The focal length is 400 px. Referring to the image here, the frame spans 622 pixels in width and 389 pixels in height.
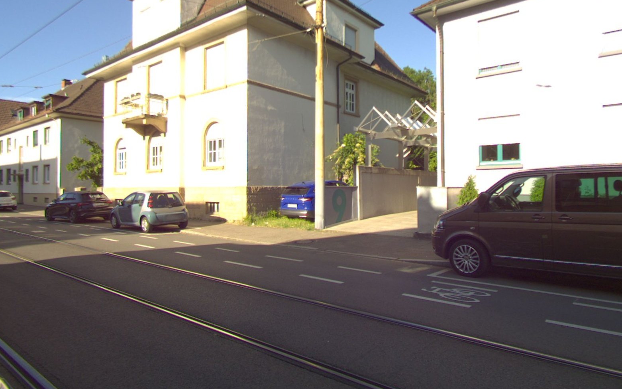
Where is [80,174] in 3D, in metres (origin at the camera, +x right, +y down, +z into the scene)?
(-17.71, -1.46, 30.17)

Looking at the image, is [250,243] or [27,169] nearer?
[250,243]

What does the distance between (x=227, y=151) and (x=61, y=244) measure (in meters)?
7.49

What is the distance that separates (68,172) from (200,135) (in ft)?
44.8

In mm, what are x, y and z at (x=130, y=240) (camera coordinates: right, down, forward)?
(-5673, 1396, 12457)

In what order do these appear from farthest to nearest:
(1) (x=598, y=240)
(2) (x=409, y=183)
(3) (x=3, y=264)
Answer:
(2) (x=409, y=183) > (3) (x=3, y=264) > (1) (x=598, y=240)

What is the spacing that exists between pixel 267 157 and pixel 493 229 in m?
11.5

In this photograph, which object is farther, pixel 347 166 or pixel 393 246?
pixel 347 166

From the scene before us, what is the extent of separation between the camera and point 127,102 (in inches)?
753

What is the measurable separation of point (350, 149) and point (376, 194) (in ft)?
13.9

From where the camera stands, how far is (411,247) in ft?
34.6

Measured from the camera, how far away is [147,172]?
20171mm

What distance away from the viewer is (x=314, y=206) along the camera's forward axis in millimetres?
13653

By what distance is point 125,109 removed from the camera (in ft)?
65.2

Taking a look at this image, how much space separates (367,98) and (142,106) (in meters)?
13.3

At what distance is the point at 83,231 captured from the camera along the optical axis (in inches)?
593

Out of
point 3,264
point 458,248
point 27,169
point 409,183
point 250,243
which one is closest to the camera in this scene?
point 458,248

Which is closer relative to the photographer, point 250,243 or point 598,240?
point 598,240

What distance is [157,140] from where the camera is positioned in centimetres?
2011

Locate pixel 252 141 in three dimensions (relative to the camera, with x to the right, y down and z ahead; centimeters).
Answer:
(-242, -212, 1637)

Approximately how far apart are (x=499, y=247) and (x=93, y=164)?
1077 inches

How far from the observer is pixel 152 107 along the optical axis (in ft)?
66.8

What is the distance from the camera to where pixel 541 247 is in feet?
21.4
